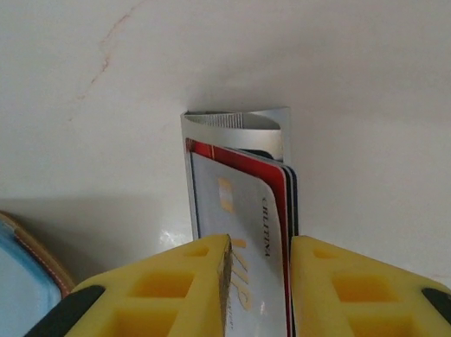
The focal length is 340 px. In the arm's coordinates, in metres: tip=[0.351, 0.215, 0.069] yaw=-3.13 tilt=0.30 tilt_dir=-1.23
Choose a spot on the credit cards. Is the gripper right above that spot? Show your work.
Credit cards: pixel (241, 206)
Going straight down, the gripper lands at: (262, 246)
Offset right in the picture ≈ -0.008 m
Offset up in the picture ≈ 0.007 m
Picture right, in the arm's axes = (cos(yaw), sin(yaw)) = (cos(-3.13), sin(-3.13)) = (-1.000, -0.012)
Picture up, in the arm's axes = (-sin(yaw), cos(yaw)) = (0.012, -1.000)
Move = offset right × picture right + offset up × picture up = -0.008 × (-1.000, -0.012) + 0.007 × (0.012, -1.000) = (0.008, -0.007) m
Goal = tip + move = (0.351, 0.215) + (0.008, -0.007) = (0.359, 0.208) m
Length of the move = √(0.008² + (-0.007)²) = 0.011 m
Lined up (within 0.02 m)? 0.011 < 0.02, so yes
